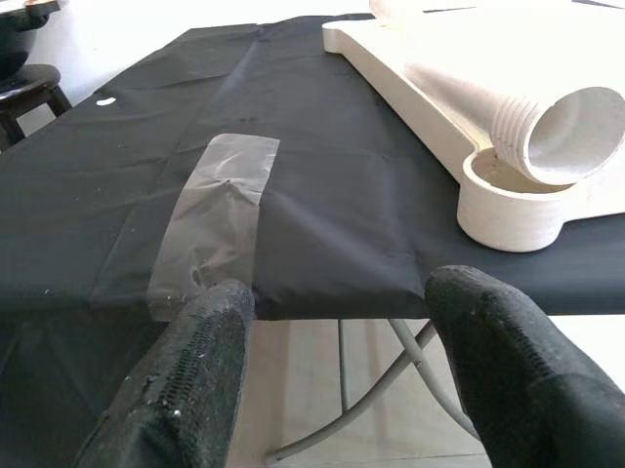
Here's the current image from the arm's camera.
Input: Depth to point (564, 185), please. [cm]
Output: It's 21.6 centimetres away.
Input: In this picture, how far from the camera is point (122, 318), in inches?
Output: 9.8 inches or so.
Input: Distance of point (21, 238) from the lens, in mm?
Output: It's 308 millimetres away.
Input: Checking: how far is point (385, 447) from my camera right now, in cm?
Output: Approximately 79.8 centimetres.
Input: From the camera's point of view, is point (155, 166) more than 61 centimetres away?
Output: no
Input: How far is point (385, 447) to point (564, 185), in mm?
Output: About 740 millimetres.
